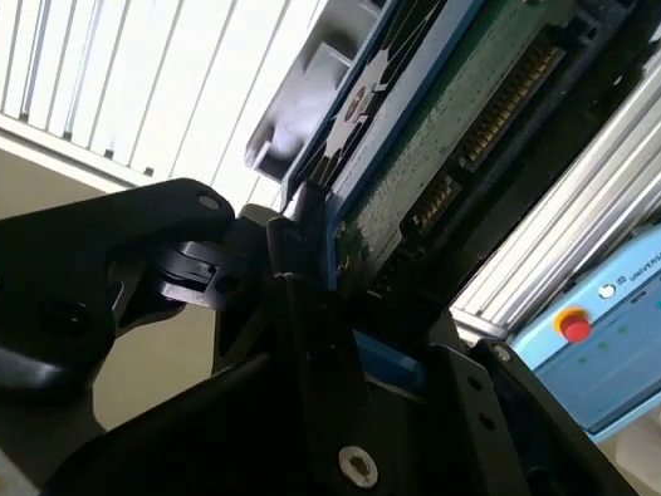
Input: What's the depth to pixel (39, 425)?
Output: 6.4 centimeters.
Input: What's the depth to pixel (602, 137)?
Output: 47.4 centimeters.
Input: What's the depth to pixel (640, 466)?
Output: 92.0 centimeters.
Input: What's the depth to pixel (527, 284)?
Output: 56.2 centimeters.
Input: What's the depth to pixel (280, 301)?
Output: 9.4 centimeters.
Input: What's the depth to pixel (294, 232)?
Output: 12.5 centimeters.
